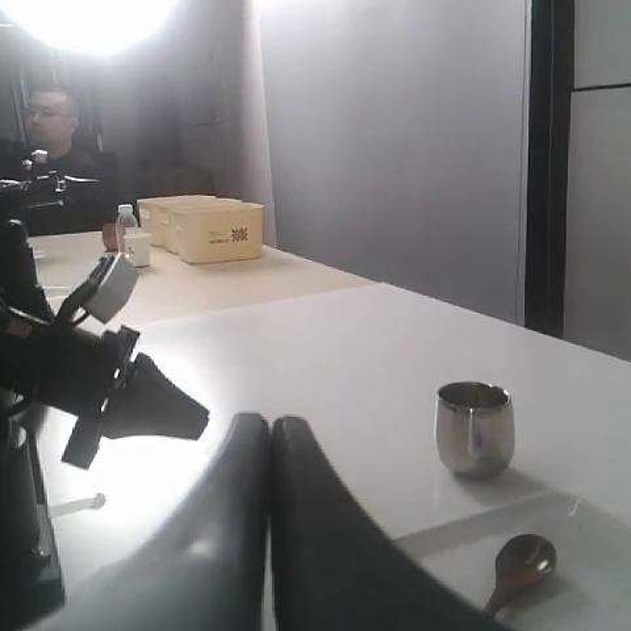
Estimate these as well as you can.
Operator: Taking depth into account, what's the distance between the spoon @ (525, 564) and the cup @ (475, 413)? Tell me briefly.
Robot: Best guess: 0.144 metres.
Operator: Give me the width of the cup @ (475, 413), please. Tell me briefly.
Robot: 0.070 metres wide.
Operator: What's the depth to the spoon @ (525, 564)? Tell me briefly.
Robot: Its depth is about 0.475 metres.
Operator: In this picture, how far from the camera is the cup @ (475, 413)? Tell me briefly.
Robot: 0.590 metres.
